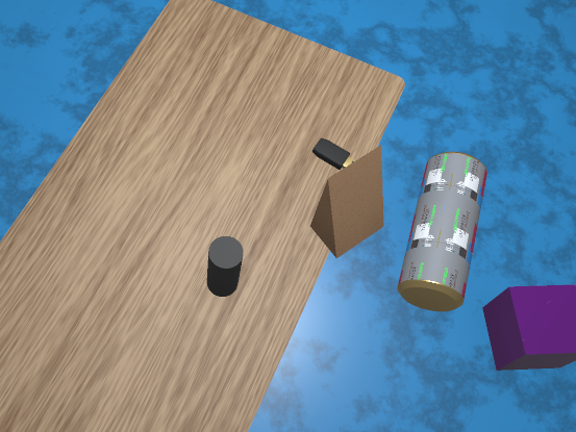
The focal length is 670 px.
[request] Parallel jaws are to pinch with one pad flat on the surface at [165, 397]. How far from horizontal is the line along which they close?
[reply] about 90°
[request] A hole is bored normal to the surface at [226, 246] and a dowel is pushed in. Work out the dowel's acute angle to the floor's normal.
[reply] about 0°
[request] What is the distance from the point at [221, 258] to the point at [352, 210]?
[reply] about 0.127 m
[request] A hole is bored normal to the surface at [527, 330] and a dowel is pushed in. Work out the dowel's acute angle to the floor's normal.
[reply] about 0°
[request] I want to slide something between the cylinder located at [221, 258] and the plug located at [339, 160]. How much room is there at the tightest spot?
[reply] about 0.141 m
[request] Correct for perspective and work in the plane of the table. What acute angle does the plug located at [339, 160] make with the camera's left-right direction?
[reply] about 32°
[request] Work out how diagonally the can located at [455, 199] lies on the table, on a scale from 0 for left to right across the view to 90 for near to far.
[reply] about 74°
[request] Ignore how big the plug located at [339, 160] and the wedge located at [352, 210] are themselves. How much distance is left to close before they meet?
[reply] about 0.022 m
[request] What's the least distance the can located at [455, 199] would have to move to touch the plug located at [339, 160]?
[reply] about 0.059 m
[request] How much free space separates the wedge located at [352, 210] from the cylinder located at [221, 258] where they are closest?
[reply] about 0.082 m
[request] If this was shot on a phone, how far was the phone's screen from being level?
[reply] about 27°
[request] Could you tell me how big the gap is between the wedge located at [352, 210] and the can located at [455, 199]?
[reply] about 0.025 m
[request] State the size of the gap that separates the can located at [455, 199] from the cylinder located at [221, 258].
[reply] about 0.132 m
